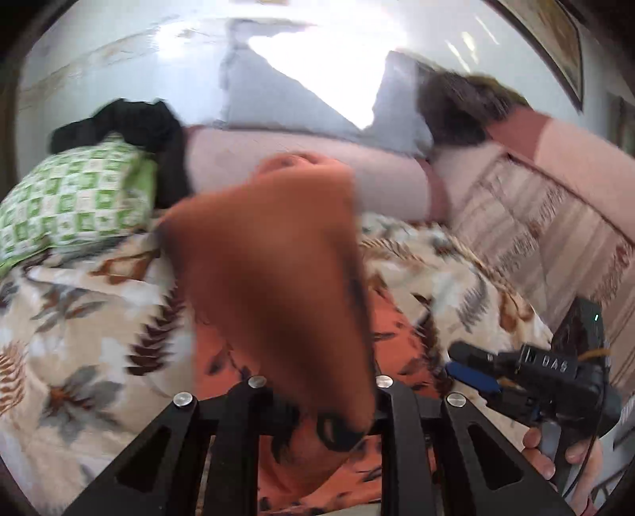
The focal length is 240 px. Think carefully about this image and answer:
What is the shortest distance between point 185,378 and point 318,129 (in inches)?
24.10

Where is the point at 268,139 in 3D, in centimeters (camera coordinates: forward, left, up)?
(49.7, 11.2, 30.7)

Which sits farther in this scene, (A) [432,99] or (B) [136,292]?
(A) [432,99]

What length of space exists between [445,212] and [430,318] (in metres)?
0.42

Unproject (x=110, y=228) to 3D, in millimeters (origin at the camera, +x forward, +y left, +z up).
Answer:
(315, 368, 80)

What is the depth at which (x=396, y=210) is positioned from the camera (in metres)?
0.58

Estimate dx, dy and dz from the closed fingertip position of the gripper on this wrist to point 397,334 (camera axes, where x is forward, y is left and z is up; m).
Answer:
(0.151, -0.100, -0.042)

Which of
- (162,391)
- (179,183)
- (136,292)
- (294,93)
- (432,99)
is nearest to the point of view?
(162,391)

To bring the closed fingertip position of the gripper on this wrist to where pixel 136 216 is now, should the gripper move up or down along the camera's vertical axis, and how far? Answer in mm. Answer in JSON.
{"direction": "up", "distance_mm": 137}

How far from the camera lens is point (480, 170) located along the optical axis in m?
0.58

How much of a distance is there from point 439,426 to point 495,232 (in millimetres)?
644

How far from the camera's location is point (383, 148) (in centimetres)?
59.9

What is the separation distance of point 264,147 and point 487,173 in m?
0.64

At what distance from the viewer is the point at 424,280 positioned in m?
0.43

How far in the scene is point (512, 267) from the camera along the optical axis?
0.46 m

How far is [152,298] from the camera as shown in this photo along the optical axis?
295 millimetres

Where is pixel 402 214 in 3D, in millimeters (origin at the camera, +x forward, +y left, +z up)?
(591, -224, 150)

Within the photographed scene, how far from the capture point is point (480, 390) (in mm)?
163

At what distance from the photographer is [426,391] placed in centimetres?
22.7

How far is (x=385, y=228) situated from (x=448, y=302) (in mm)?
245

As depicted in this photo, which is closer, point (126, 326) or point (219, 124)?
point (126, 326)

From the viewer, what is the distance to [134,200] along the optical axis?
0.35 metres

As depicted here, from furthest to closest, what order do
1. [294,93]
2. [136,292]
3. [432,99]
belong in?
[432,99]
[294,93]
[136,292]

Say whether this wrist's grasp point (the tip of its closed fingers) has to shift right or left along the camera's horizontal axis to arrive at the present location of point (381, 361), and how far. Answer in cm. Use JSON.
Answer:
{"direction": "right", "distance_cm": 7.4}

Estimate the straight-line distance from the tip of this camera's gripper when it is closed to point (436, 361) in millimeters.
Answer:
258

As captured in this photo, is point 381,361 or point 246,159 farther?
point 246,159

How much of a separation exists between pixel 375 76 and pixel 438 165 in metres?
0.37
